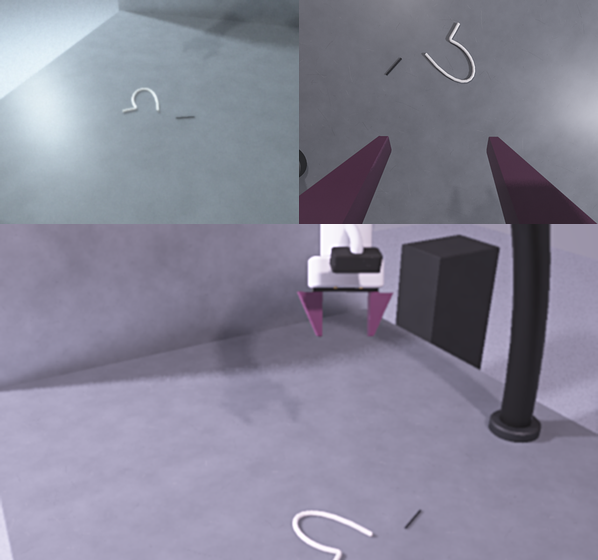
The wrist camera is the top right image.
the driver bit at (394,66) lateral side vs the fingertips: Left
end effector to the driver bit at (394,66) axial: 26.6cm
